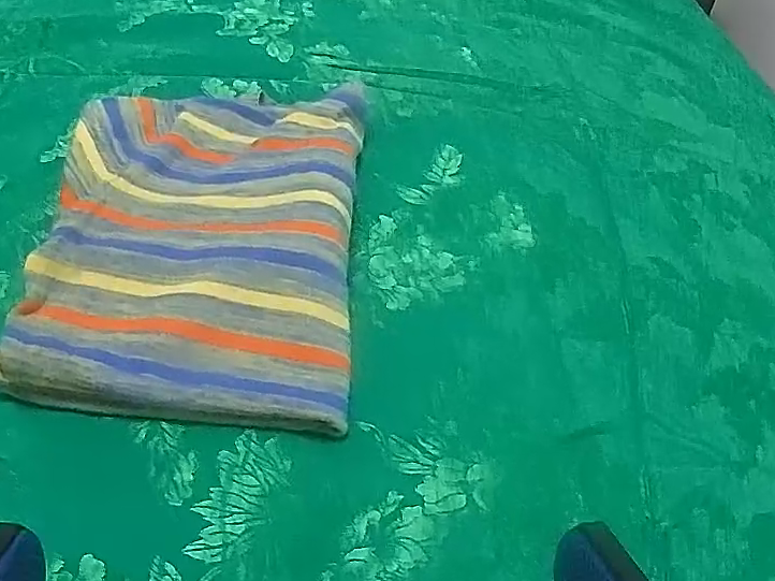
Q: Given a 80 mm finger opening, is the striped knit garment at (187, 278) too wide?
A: yep
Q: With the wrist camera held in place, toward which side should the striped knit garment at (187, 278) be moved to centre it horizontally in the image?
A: right
